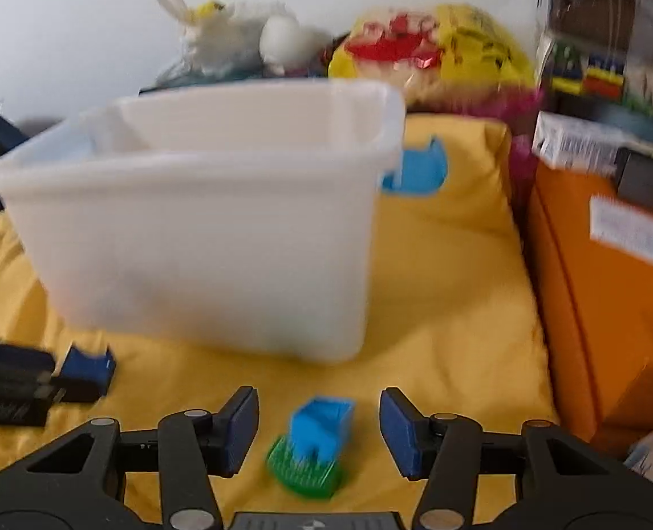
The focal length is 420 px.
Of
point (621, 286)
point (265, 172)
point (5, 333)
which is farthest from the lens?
point (5, 333)

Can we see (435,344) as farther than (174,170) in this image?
Yes

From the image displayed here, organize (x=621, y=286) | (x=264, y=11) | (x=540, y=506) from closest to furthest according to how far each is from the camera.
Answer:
(x=540, y=506) < (x=621, y=286) < (x=264, y=11)

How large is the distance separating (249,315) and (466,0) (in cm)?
60.8

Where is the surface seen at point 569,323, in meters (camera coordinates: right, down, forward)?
(0.165, 0.037, 0.253)

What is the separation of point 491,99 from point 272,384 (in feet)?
1.248

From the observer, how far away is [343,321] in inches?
9.19

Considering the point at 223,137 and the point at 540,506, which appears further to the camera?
the point at 223,137

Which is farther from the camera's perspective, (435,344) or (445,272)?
(445,272)

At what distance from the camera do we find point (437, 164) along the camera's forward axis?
226 millimetres

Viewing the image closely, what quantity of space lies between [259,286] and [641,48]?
481 millimetres

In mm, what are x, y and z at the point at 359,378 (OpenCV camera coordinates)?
(20, 68, 251)

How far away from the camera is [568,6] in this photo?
33.5 cm

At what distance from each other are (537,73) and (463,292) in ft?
0.860

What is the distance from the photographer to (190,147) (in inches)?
13.54

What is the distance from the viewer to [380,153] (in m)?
0.165

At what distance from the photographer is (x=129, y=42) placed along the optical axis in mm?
734

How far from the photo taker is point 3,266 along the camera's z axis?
33.5 cm

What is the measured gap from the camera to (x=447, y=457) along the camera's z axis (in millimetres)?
76

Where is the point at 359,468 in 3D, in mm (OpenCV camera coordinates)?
(17, 104, 200)

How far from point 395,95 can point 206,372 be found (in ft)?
0.714

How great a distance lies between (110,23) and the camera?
711 millimetres

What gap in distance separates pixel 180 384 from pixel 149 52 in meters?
0.763
